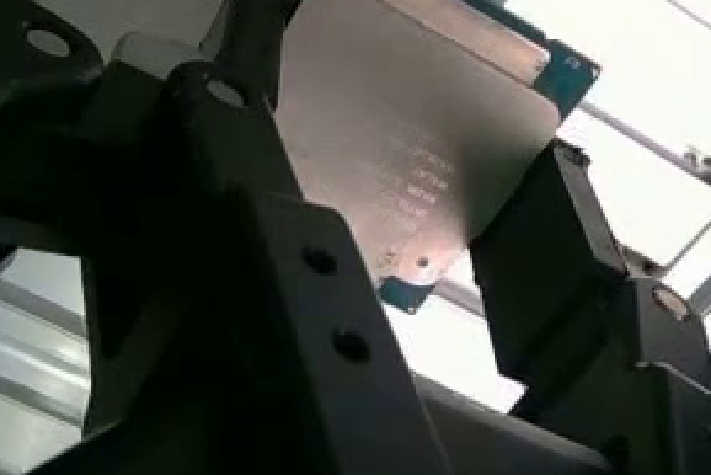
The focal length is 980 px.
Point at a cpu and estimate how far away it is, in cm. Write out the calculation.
Pixel: (424, 148)
Edge pixels: (286, 31), (510, 196)
Size in pixels = √((510 − 286)² + (196 − 31)²) = 278 px
Actual size ≈ 4.2 cm
Depth = focal length × actual size ÷ size in pixels = 980 × 4.2 ÷ 278 = 14.8 cm
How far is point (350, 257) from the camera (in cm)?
8.7
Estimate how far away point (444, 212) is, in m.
0.149
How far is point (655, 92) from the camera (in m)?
0.288
